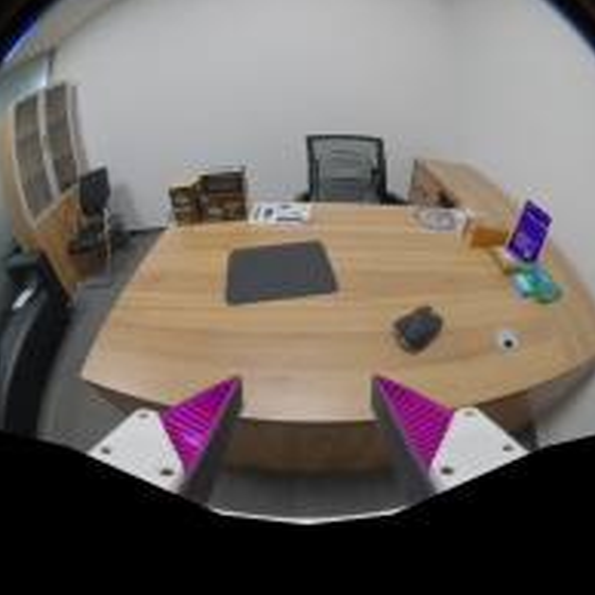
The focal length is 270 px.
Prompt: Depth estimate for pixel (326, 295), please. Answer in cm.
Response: About 59.1 centimeters.

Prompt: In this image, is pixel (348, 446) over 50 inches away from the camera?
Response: No

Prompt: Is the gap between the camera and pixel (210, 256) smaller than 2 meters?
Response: Yes

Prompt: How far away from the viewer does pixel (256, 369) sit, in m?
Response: Roughly 0.468 meters from the viewpoint.

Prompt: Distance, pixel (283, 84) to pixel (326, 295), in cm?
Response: Close to 166.8 centimeters.

